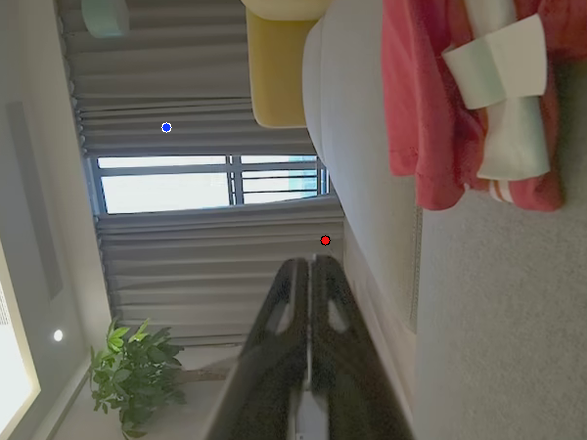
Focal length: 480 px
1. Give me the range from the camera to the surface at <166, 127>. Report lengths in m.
3.72 m
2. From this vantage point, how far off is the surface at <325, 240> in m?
4.02 m
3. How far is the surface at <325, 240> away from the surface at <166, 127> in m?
1.54 m
